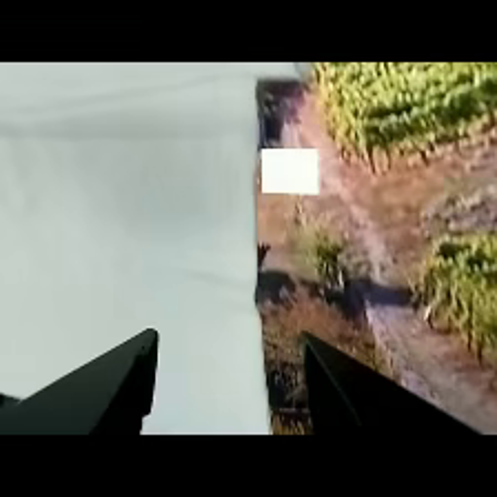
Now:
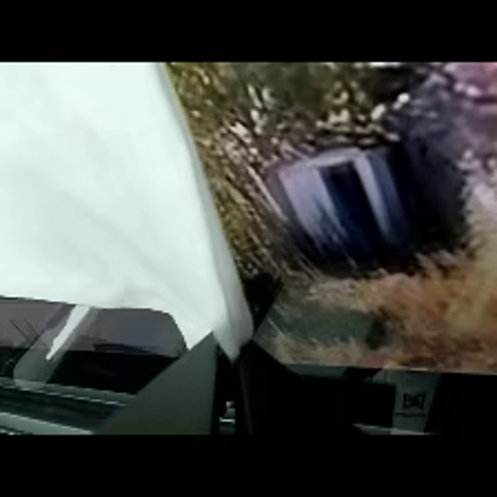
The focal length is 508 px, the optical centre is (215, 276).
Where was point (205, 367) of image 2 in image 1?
on the gripper
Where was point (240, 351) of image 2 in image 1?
on the gripper
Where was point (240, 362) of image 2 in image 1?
on the gripper
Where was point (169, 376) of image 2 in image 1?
on the gripper
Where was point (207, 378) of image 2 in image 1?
on the gripper
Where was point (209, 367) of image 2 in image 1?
on the gripper
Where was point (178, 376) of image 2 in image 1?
on the gripper
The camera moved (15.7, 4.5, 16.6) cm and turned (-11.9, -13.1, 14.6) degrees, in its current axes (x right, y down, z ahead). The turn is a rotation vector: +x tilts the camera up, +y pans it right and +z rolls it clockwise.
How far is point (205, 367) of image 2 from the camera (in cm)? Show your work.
Same point in image 1: it moves with the camera, so can't triangulate
Estimated depth ≈ 13.2 cm
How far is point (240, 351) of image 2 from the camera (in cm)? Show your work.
Same point in image 1: it moves with the camera, so can't triangulate
Estimated depth ≈ 14.5 cm
